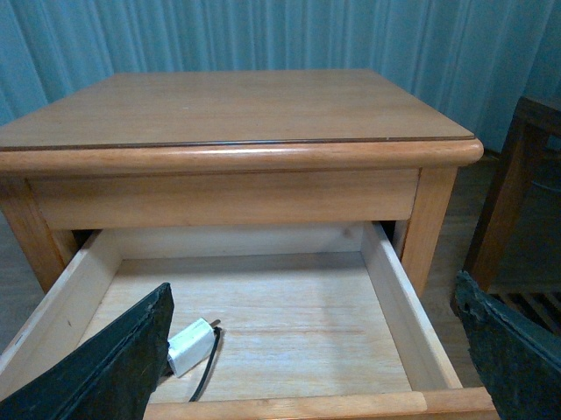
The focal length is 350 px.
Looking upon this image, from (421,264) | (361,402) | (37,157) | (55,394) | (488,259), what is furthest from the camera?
(488,259)

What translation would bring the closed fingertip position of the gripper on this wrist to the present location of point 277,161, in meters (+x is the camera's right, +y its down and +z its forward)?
(-0.011, -0.069, 0.204)

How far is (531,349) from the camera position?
0.073 meters

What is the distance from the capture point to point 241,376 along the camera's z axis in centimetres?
32.3

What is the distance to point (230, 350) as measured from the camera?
34.7 centimetres

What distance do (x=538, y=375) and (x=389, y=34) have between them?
133.1 centimetres

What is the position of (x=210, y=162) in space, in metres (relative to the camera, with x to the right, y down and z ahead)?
(-0.060, -0.045, 0.301)

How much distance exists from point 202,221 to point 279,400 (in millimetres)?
197

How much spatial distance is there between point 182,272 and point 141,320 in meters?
0.378

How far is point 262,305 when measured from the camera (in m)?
0.397

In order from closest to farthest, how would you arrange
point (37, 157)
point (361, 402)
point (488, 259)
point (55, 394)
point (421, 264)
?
1. point (55, 394)
2. point (361, 402)
3. point (37, 157)
4. point (421, 264)
5. point (488, 259)

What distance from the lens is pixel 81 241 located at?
383mm

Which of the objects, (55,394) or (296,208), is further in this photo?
(296,208)

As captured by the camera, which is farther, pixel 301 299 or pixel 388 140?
pixel 301 299

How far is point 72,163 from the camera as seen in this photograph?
0.968ft

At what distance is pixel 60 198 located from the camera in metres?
0.330

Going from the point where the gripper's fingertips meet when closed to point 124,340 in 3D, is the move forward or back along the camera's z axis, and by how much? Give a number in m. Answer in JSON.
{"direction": "back", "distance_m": 0.026}

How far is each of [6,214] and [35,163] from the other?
0.084 metres

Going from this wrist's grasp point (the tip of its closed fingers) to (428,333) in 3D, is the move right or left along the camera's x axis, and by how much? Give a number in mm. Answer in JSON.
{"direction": "right", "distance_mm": 112}

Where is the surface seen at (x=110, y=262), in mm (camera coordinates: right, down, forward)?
(-210, 60, 426)

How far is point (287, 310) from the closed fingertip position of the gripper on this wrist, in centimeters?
30.2

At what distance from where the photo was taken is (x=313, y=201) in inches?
13.57

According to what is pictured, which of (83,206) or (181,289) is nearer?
(83,206)

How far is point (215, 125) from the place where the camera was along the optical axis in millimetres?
346

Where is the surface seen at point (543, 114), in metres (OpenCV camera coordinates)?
(0.398, -0.152, 0.524)

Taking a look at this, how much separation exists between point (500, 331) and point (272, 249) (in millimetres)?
392

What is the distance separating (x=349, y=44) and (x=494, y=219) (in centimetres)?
81.2
